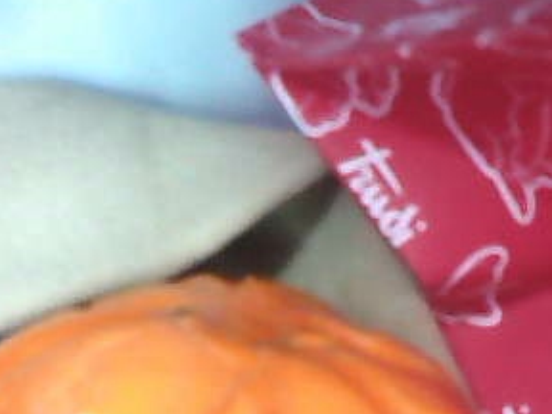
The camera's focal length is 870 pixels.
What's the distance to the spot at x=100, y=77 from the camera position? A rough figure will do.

6 in

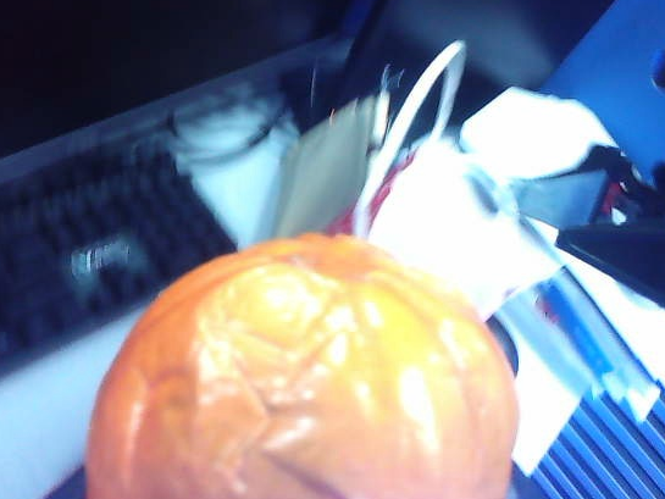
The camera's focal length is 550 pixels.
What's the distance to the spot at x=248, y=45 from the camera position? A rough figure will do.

19 in

